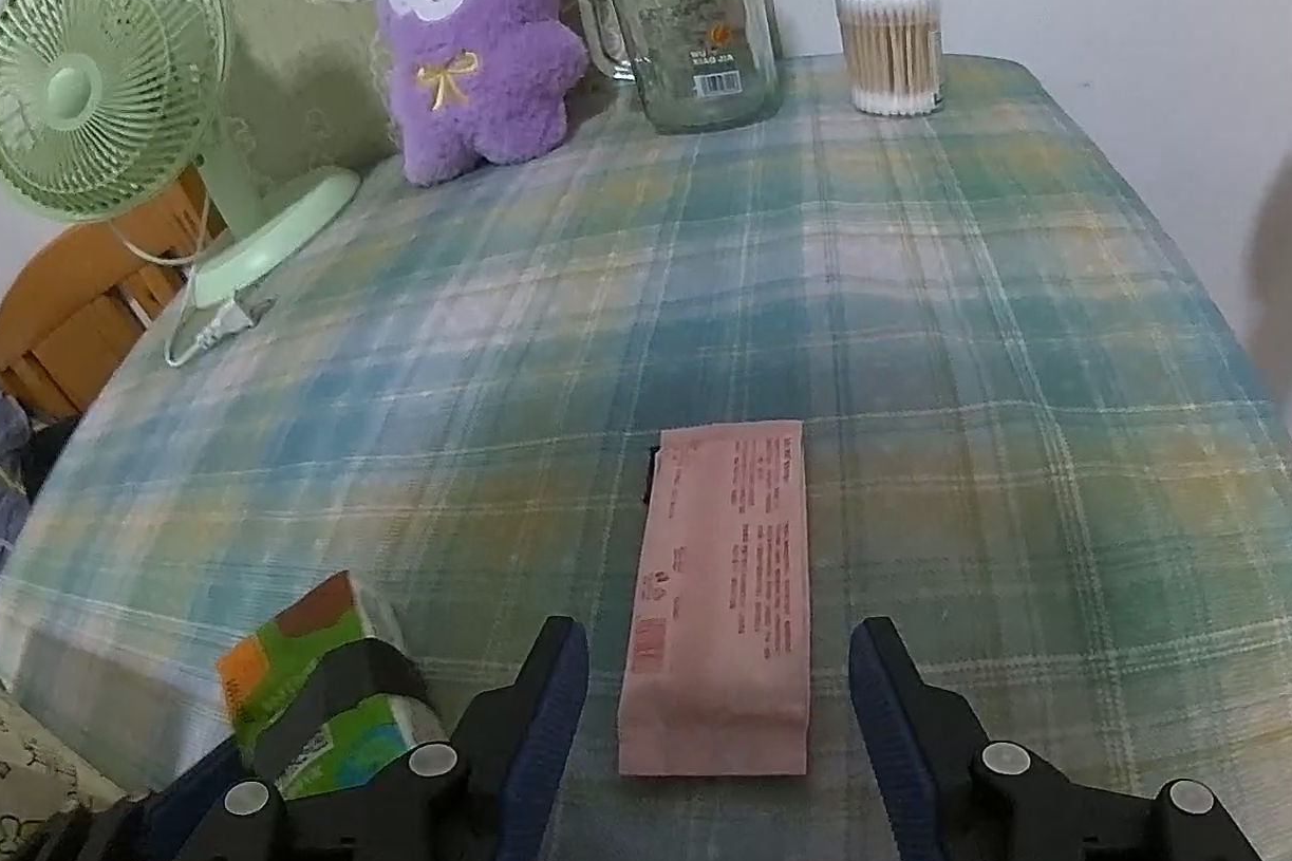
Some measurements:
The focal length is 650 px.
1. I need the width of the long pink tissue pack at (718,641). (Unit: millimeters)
41 mm
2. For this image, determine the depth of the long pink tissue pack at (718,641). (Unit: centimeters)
14.2 cm
